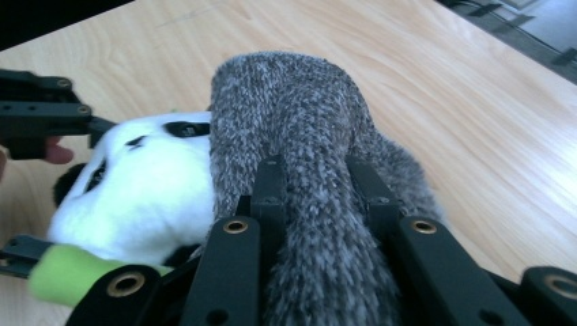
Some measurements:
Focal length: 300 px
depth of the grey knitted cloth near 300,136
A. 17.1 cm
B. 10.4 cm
B
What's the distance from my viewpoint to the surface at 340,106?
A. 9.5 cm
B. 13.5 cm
B
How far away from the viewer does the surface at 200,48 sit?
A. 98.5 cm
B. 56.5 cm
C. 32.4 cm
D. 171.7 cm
C
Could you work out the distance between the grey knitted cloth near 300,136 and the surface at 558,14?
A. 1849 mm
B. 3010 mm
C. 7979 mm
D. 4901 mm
A
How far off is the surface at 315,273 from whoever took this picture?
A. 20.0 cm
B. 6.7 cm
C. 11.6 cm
B
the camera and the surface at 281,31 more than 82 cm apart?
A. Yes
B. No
B
